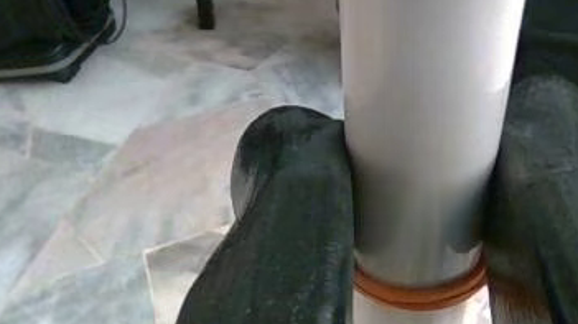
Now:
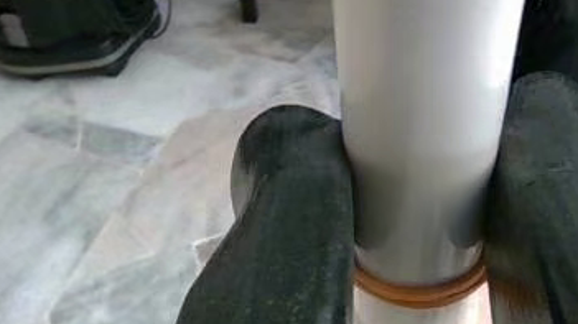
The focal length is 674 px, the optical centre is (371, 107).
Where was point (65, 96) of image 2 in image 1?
[14, 102]
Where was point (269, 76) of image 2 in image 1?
[225, 84]
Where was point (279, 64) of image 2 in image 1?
[235, 72]
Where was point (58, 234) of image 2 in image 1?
[4, 243]
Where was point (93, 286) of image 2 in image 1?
[38, 297]
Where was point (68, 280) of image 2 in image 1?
[13, 290]
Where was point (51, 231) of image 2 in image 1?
out of view
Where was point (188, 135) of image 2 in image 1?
[141, 143]
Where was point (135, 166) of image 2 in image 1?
[86, 174]
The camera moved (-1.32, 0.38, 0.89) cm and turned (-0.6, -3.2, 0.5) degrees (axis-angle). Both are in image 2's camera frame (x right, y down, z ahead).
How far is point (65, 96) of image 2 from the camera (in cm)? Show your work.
In image 1: (14, 102)
Lens distortion: small
Corrected for the turn = (14, 102) rotated by (0.6, 3.2, -0.5) degrees = (61, 98)
Disparity in x = 61 - 65 = -4 px, too small to triangulate
Depth ≈ 130.5 cm
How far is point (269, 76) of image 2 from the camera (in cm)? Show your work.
In image 1: (225, 84)
Lens distortion: small
Corrected for the turn = (225, 84) rotated by (0.6, 3.2, -0.5) degrees = (264, 78)
Disparity in x = 264 - 269 = -5 px, too small to triangulate
Depth ≈ 135.7 cm
